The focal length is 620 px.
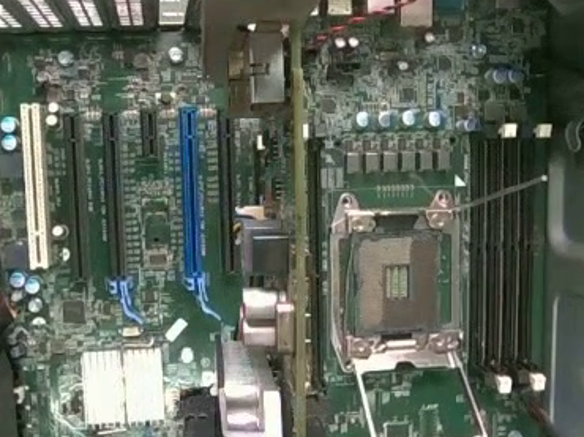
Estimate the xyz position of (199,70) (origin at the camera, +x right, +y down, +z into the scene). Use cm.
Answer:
(-5.0, -8.0, 33.4)

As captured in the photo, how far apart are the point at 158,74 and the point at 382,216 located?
14.7 cm

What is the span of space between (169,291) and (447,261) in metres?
0.160

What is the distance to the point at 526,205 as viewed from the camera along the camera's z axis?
0.376 m

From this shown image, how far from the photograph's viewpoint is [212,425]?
0.431 feet

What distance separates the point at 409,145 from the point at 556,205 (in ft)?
0.308

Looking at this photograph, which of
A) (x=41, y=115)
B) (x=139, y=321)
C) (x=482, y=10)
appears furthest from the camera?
(x=482, y=10)

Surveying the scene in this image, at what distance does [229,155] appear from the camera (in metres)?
0.332

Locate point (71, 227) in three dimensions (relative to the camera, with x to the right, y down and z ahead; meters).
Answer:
(-0.118, 0.005, 0.323)

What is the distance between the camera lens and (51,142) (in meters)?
0.318

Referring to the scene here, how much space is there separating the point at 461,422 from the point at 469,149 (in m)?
0.161

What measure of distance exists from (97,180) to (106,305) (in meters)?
0.068

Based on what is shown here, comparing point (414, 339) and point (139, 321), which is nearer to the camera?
point (139, 321)

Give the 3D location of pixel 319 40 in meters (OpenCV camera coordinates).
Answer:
(0.014, -0.092, 0.324)

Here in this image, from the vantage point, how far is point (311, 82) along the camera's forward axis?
0.347m

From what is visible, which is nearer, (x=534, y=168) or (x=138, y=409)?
(x=138, y=409)

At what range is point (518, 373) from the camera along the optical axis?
36.6cm

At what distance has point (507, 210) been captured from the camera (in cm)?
37.2

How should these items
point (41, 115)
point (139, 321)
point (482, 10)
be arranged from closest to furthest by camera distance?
1. point (41, 115)
2. point (139, 321)
3. point (482, 10)

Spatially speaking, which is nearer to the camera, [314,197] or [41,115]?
[41,115]

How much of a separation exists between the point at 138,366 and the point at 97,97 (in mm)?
148

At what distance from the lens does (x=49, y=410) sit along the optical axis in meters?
0.329

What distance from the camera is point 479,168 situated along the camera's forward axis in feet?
1.205
